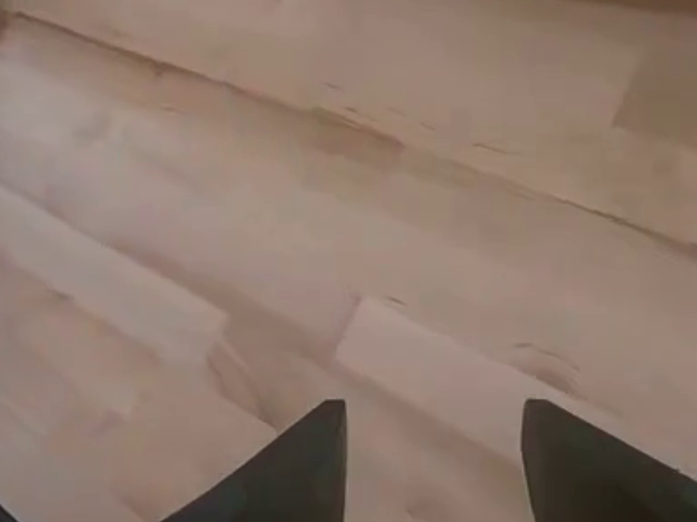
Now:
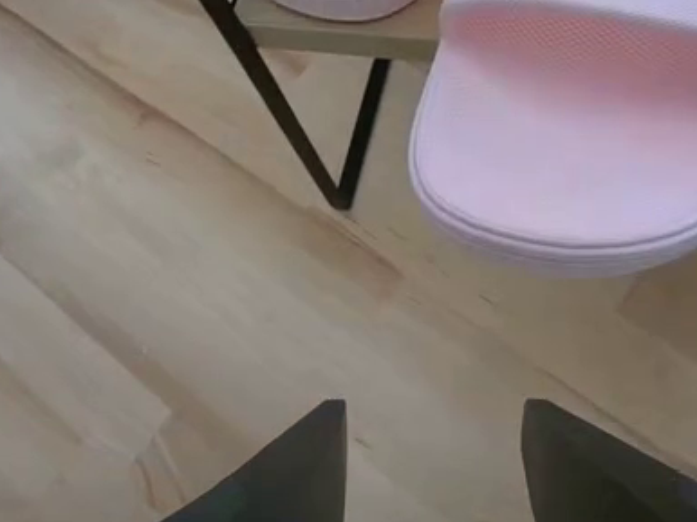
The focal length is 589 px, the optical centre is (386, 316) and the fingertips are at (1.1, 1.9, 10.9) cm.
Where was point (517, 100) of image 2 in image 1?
out of view
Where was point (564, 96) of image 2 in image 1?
out of view
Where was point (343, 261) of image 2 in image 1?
[350, 147]
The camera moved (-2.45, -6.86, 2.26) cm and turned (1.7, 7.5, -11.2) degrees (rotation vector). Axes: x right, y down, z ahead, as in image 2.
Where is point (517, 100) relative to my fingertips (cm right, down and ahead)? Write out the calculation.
Same point in image 1: out of view, so can't triangulate
Depth by eye ≈ 15.4 cm
Right of the camera = (x − centre x) × depth ÷ focal length = (517 − 386) × 15.4 ÷ 589 = 3.4 cm
Down from the camera = (y − centre y) × depth ÷ focal length = (100 − 316) × 15.4 ÷ 589 = -5.6 cm
From the fingertips = (right, down, depth) − fingertips = (3.4, -5.6, 15.4) − (1.1, 1.9, 10.9) = (2.3, -7.5, 4.5) cm
Between the fingers? no
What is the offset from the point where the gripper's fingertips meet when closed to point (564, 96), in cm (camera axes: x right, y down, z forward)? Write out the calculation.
Same point in image 1: out of view, so can't triangulate
Depth by eye ≈ 15.0 cm
Right of the camera = (x − centre x) × depth ÷ focal length = (564 − 386) × 15.0 ÷ 589 = 4.5 cm
Down from the camera = (y − centre y) × depth ÷ focal length = (96 − 316) × 15.0 ÷ 589 = -5.6 cm
From the fingertips = (right, down, depth) − fingertips = (4.5, -5.6, 15.0) − (1.1, 1.9, 10.9) = (3.4, -7.5, 4.1) cm
Between the fingers? no
